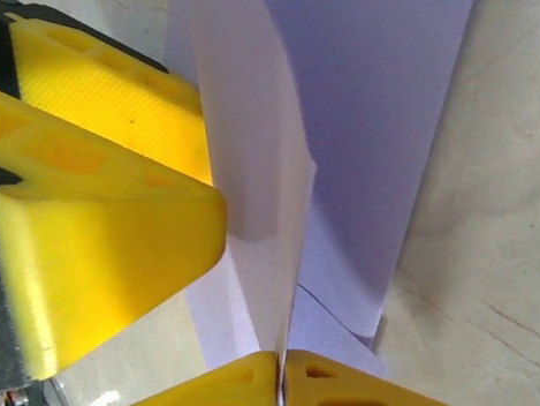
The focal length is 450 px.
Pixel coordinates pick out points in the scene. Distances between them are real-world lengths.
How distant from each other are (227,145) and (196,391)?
0.191 ft

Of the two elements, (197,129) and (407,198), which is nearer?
(407,198)

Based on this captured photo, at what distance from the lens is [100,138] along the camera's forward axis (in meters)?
0.078

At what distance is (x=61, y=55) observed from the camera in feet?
0.343

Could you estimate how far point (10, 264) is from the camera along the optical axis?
0.061 m

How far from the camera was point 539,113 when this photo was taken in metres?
0.065

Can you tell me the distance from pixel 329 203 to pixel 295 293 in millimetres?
25

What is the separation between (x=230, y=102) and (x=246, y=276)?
4.5 centimetres

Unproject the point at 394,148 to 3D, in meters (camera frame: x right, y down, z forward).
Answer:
(0.023, -0.010, 0.084)

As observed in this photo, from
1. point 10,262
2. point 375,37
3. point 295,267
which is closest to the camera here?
point 10,262

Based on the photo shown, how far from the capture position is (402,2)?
79mm

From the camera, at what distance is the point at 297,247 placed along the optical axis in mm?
104

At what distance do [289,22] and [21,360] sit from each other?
8.2 centimetres

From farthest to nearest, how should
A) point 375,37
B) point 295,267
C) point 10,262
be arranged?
1. point 295,267
2. point 375,37
3. point 10,262

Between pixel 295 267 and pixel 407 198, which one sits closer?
pixel 407 198

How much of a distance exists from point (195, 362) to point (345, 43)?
11.3 centimetres

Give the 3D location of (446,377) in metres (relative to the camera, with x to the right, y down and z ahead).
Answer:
(0.033, 0.032, 0.083)

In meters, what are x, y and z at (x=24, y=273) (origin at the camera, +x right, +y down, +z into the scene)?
(-0.034, 0.010, 0.062)

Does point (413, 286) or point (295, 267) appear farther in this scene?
point (295, 267)

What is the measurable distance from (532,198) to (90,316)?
0.231 ft

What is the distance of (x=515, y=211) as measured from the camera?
0.070 metres

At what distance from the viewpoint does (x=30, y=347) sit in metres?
0.068

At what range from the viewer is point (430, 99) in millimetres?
78
